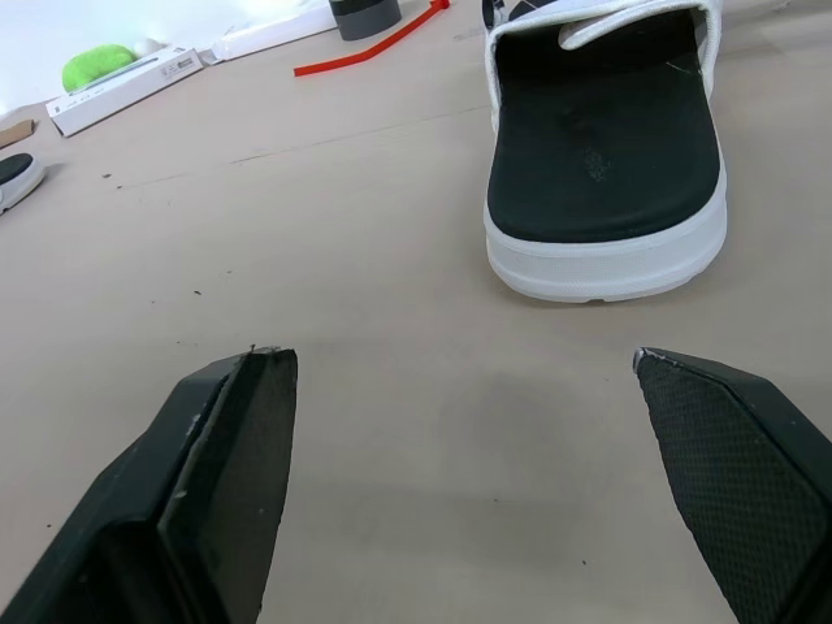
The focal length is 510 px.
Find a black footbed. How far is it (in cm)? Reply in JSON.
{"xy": [607, 152], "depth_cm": 17.2}
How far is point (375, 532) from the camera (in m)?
0.123
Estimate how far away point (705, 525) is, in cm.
7.8
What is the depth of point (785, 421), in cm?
6.6
